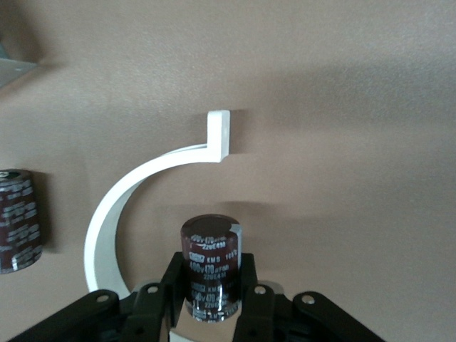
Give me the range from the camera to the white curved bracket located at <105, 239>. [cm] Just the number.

17.2

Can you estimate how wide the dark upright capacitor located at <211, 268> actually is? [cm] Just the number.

2.6

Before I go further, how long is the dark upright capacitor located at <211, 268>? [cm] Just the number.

5.3

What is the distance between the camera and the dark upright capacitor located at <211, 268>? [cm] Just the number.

12.8

